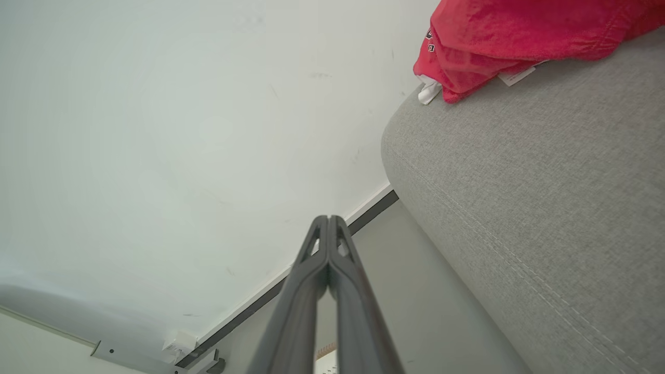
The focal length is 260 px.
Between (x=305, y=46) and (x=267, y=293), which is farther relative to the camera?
(x=267, y=293)

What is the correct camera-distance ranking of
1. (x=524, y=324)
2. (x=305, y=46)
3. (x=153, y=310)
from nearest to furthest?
(x=524, y=324) → (x=305, y=46) → (x=153, y=310)

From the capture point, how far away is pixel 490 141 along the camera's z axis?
0.234 m

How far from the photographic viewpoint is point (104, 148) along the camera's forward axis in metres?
0.603

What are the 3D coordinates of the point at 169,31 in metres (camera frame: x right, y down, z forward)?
(-0.335, -0.364, 0.506)

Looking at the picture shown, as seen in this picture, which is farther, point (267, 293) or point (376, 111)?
point (267, 293)

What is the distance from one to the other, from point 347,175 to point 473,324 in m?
0.475

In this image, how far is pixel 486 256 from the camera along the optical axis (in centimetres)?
21.4

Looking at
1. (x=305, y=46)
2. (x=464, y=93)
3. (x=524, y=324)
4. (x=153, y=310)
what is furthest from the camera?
(x=153, y=310)

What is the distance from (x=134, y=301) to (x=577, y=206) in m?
1.167

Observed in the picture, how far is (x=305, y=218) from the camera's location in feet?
2.626

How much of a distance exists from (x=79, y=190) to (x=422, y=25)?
0.958 metres

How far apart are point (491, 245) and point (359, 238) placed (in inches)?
24.73

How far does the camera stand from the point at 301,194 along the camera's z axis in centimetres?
75.5

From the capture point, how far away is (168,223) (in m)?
0.736

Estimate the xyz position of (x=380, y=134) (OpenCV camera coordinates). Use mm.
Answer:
(135, -202, 698)

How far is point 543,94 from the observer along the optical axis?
21.0 centimetres

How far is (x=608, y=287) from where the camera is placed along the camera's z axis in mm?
134

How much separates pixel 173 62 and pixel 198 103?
93 mm

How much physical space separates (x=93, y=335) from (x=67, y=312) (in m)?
0.133

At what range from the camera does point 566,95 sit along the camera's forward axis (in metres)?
0.193

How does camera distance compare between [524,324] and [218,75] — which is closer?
[524,324]

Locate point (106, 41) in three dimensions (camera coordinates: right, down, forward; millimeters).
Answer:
(-466, -343, 496)
